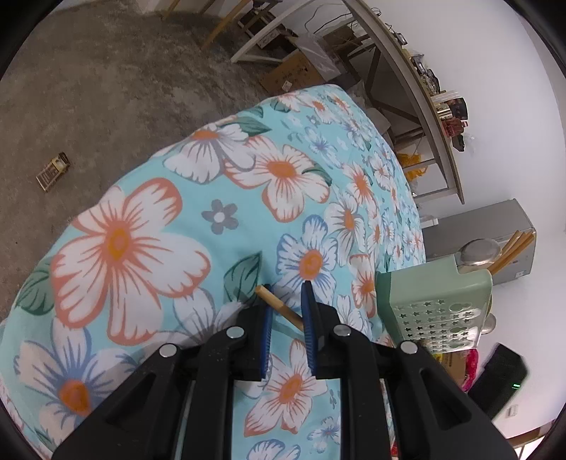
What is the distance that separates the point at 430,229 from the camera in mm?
1944

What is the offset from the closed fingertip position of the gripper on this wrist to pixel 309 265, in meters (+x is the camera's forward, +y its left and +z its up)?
(0.002, -0.016, 0.018)

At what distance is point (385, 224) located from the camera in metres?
0.257

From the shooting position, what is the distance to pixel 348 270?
0.176 m

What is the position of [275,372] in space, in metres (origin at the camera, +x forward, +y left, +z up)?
(0.102, 0.004, -0.073)

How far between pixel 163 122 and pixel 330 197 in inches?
26.98

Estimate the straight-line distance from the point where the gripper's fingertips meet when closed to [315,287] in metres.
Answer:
0.021

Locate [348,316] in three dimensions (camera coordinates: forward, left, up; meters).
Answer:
(0.162, -0.052, -0.063)

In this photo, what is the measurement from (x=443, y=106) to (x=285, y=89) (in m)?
0.933

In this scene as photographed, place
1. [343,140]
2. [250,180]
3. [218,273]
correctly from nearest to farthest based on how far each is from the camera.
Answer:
[218,273]
[250,180]
[343,140]

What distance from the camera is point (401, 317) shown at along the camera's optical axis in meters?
0.218

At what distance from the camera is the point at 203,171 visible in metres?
0.102

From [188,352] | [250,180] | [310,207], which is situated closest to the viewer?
[188,352]

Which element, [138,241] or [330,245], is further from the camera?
[330,245]

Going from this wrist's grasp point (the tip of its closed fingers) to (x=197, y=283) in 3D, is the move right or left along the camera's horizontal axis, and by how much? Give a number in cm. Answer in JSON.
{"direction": "left", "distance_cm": 3.5}

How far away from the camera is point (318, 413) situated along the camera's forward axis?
11.8 centimetres

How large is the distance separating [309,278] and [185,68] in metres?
0.985

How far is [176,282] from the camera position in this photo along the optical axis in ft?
0.257

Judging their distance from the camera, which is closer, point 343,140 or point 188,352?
point 188,352

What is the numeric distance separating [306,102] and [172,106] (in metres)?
0.635

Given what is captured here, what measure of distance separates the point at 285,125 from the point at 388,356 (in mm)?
180

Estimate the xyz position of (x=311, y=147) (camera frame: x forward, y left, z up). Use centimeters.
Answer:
(18.0, -2.5, 8.0)

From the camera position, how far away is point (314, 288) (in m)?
0.132

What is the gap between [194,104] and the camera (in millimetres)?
658

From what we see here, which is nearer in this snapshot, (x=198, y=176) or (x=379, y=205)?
(x=198, y=176)

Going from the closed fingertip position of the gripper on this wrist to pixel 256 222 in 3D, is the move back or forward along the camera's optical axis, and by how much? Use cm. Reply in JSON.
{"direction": "back", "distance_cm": 1.9}
